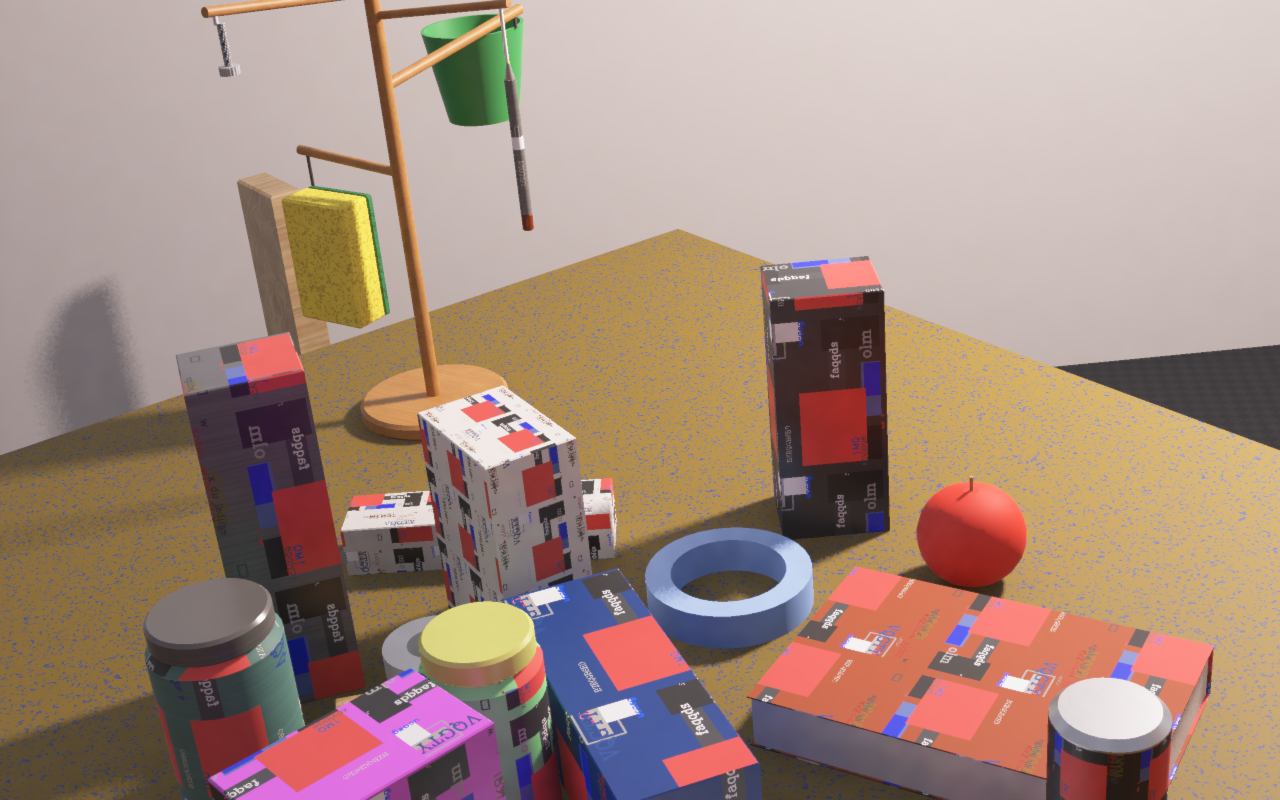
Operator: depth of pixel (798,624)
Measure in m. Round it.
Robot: 1.0
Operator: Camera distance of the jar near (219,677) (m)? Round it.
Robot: 0.9
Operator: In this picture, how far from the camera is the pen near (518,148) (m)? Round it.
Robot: 1.2
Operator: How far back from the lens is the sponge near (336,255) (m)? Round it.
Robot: 1.3
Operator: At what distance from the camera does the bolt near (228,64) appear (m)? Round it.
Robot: 1.1
